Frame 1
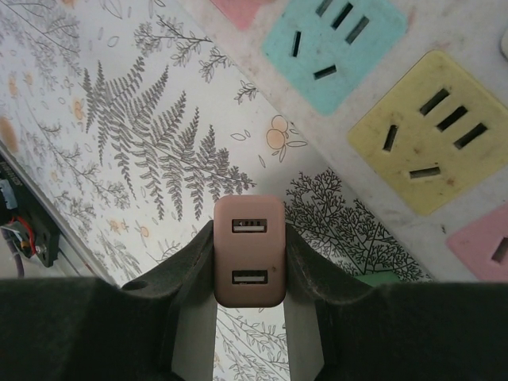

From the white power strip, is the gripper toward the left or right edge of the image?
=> left
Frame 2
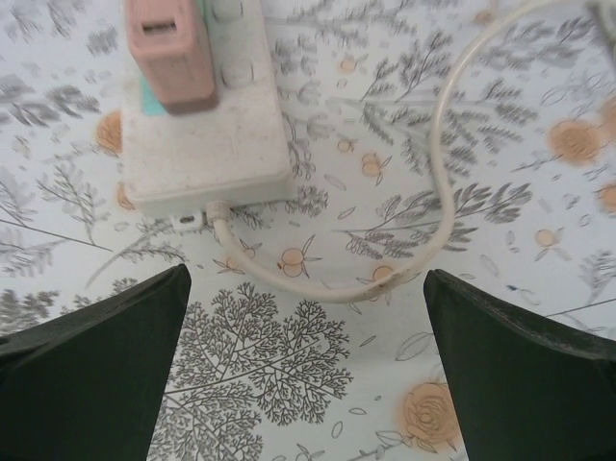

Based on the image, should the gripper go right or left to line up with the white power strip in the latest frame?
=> left
